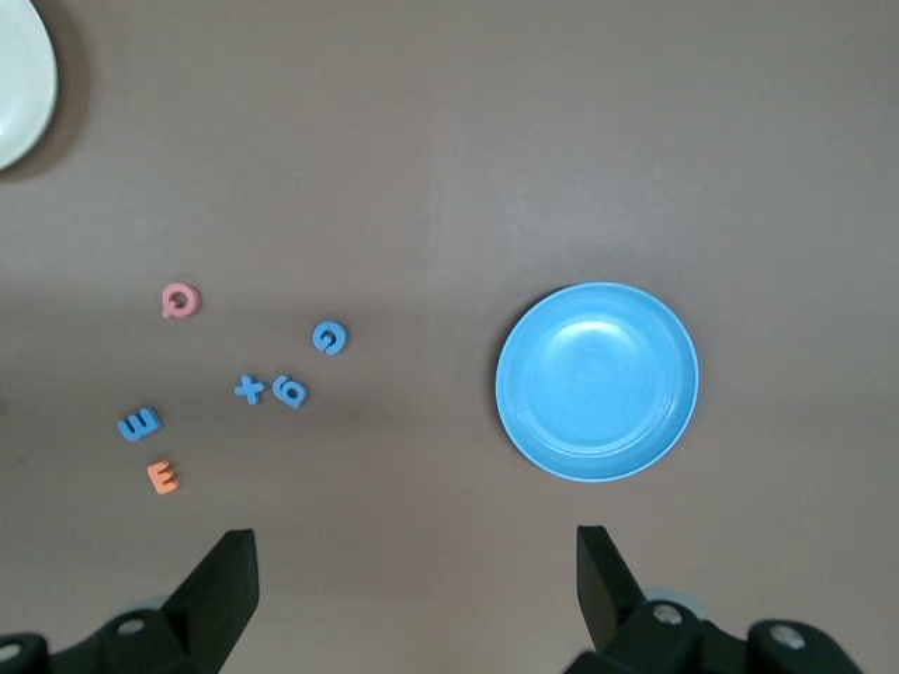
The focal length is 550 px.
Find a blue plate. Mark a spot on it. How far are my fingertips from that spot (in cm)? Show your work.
Where the fingertips would meet: pixel (417, 537), depth ≈ 16.4 cm
Blue plate: pixel (597, 372), depth ≈ 54.6 cm
Ahead = object depth − fingertip depth = 54.6 − 16.4 = 38.2 cm
Right of the fingertips ≈ 15.6 cm
Down from the fingertips ≈ -2.6 cm
Total distance = √(ahead² + right² + down²) = √(38.2² + 15.6² + (-2.6)²) = 41.3 cm
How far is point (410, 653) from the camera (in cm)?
59.2
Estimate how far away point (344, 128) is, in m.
0.518
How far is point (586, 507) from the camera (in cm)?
56.9
